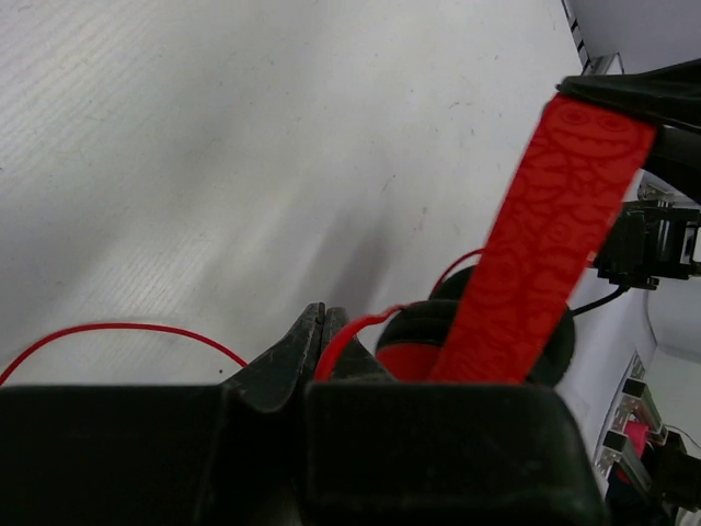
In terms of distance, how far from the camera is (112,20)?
21.8 centimetres

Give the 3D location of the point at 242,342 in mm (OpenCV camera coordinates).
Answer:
(-66, 50, 287)

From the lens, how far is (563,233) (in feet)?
0.444

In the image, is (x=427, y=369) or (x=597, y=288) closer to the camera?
(x=427, y=369)

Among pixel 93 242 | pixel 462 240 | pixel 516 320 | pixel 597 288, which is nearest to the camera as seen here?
pixel 516 320

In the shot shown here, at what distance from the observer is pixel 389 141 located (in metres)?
0.349

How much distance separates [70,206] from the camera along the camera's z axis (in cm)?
21.6

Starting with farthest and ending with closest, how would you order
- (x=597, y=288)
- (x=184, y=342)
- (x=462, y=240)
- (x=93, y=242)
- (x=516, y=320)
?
(x=597, y=288) > (x=462, y=240) > (x=184, y=342) > (x=93, y=242) > (x=516, y=320)

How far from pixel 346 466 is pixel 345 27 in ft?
1.099

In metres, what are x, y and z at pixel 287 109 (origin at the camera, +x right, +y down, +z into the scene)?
(-0.037, -0.106, 0.287)

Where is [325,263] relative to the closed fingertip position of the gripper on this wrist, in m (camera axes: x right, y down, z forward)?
(-0.007, -0.019, 0.173)

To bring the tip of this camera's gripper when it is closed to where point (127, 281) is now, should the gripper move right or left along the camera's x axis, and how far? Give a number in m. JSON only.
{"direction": "left", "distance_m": 0.114}

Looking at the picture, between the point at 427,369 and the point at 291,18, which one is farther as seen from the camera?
the point at 291,18

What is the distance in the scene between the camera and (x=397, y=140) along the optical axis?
1.161ft

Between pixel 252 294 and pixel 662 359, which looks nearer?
pixel 252 294

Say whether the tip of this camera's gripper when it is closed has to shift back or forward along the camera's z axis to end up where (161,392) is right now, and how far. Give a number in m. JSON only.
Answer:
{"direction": "back", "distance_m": 0.115}

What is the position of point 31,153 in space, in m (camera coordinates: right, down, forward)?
(-0.149, -0.054, 0.203)

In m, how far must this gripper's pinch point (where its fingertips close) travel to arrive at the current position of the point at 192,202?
0.145

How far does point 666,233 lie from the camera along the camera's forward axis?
40.6 centimetres

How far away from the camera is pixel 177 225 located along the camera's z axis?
251 millimetres

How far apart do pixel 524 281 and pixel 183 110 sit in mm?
206

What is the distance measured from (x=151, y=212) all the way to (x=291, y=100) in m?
0.119

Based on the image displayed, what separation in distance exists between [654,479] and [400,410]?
48.33 inches

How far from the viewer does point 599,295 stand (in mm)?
667

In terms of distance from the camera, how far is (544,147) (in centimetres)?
14.4

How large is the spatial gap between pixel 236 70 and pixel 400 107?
144mm

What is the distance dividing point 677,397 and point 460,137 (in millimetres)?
900
